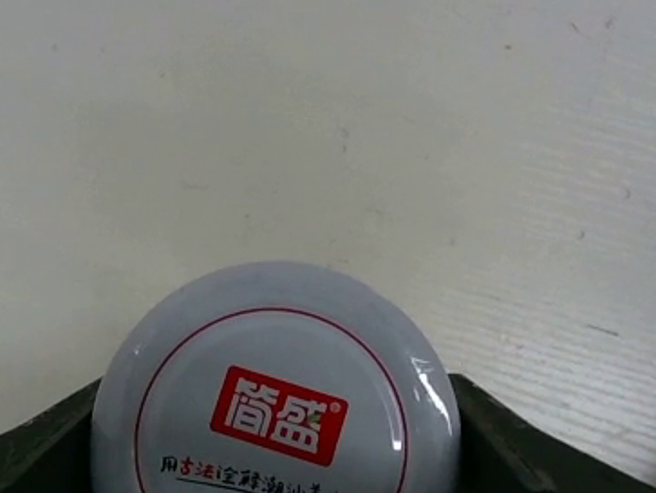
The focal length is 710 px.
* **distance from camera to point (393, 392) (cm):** 11.1
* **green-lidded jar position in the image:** Can't see any green-lidded jar
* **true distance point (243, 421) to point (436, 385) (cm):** 3.2
